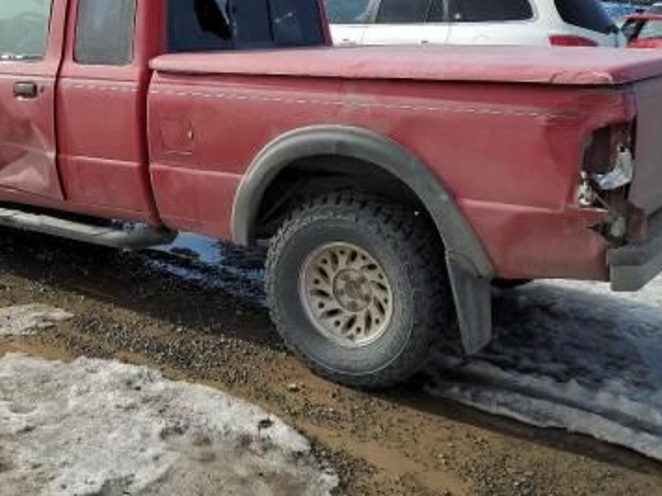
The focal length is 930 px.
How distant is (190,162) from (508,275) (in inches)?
63.2

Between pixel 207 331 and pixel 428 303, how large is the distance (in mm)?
1348

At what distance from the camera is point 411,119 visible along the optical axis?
12.3 feet

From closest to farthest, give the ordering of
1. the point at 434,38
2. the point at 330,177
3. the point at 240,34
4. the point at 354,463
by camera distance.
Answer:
the point at 354,463 → the point at 330,177 → the point at 240,34 → the point at 434,38

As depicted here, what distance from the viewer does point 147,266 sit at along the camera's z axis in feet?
18.8

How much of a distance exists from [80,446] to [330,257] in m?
1.36

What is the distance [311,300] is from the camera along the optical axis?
14.0 ft

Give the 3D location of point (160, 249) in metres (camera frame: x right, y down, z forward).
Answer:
(-1.12, 0.01, 6.11)

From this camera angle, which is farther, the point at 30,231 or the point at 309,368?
the point at 30,231

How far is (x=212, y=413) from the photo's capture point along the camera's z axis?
388 centimetres

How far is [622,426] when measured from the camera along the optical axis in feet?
13.0

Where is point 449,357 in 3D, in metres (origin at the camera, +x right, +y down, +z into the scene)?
(0.56, 0.52, 4.59)

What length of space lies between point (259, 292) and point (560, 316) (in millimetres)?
1669

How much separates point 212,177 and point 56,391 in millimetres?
1195

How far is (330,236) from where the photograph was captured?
13.5ft

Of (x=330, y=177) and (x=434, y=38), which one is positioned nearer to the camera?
(x=330, y=177)

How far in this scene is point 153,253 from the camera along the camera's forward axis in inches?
237

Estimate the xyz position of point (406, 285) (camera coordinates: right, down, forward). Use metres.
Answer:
(0.31, 0.15, 3.94)

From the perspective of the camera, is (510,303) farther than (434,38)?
No

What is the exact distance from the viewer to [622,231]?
3.54 metres

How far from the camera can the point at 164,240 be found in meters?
4.76

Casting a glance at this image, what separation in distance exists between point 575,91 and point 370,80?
0.86m

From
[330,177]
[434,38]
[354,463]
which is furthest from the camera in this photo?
[434,38]
